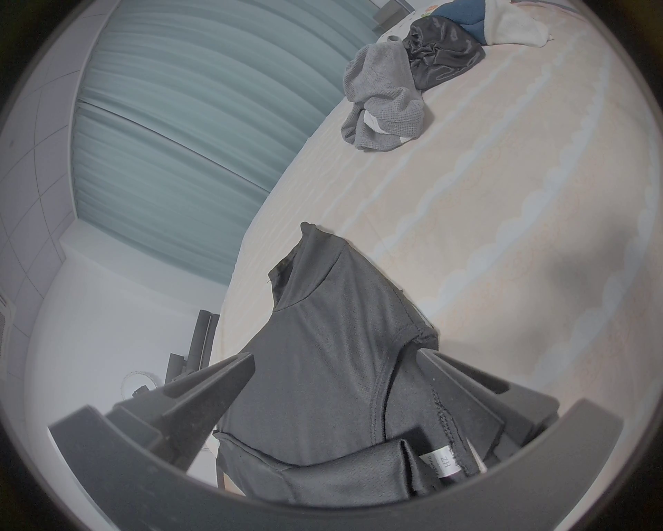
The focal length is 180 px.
Find the distance between point [323, 412] and the camera. Tell me briefly. -> Approximately 5.7 inches.
Report the depth value at point [483, 331]. Answer in a sentence. -> The depth is 3.3 inches.
Would you say point [459, 128] lies more than 3 inches from where the camera is? -> yes
Give the 3D distance separating point [192, 277] and point [215, 131]. Tell me briefly. -> About 74.4 inches.
Tell me the distance between point [483, 331] and point [459, 128]. Answer in a sentence. -> That's roughly 8.1 inches.
I want to know how far point [251, 180] is from the camera. Tell me briefly. -> Depth: 53.6 inches.
Of the two, point [192, 277] and point [376, 299], which one is farther back? Answer in a sentence. -> Point [192, 277], it's more distant.
